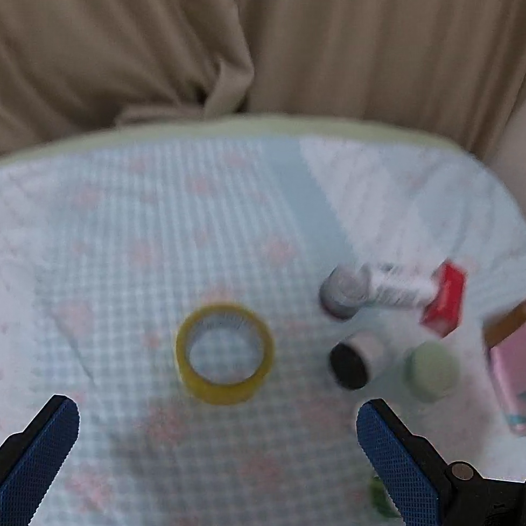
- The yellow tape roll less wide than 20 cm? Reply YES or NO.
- YES
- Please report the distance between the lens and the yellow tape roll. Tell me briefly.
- Close to 35.6 cm.
